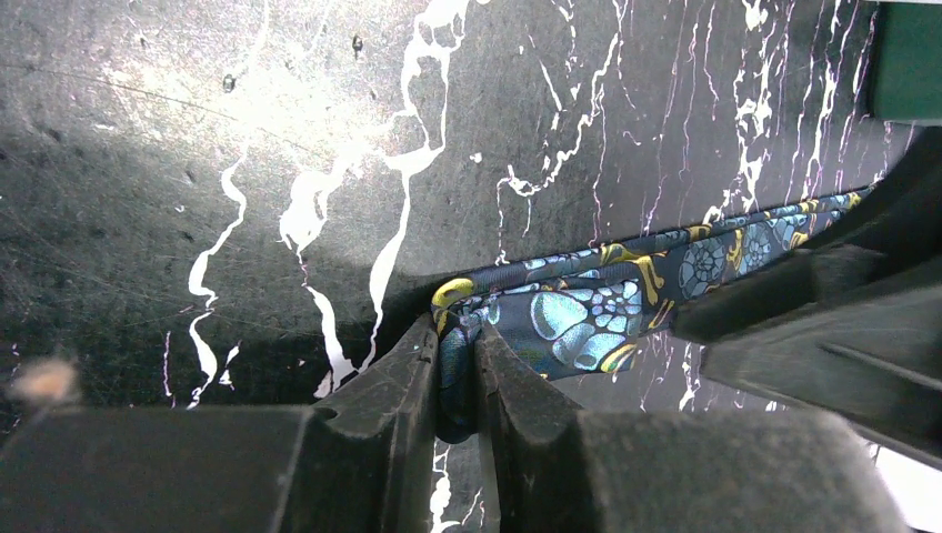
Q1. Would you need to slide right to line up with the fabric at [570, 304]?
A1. yes

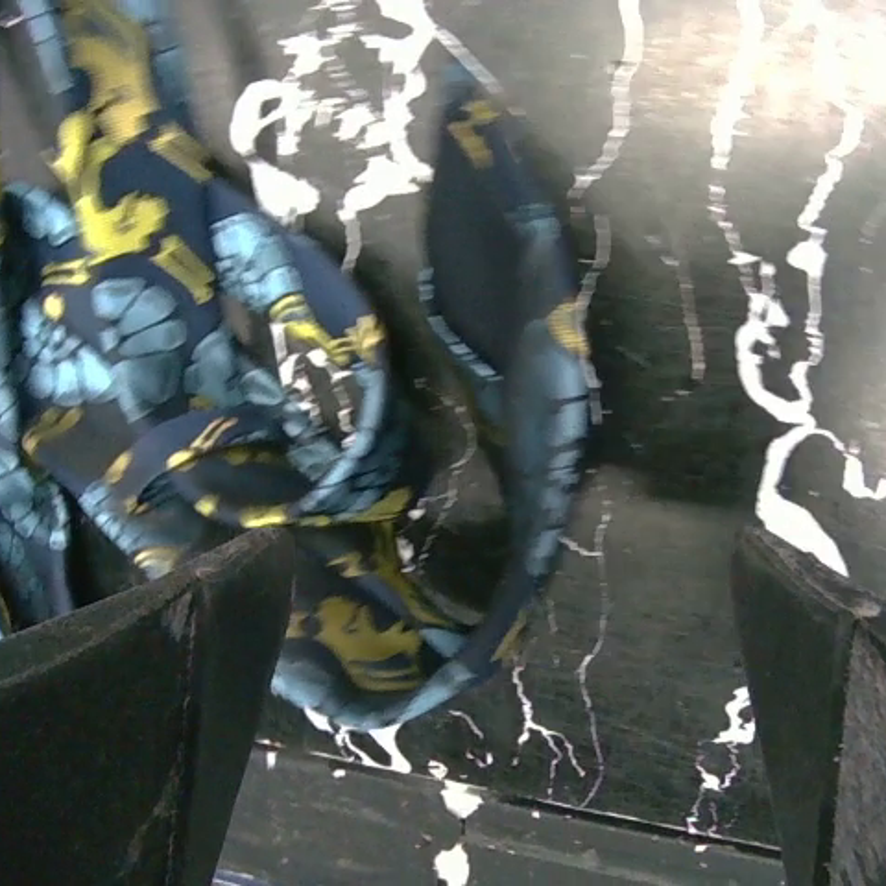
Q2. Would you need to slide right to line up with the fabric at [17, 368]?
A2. no

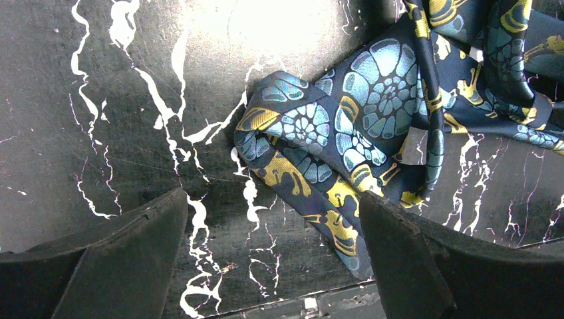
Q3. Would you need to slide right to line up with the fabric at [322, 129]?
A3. yes

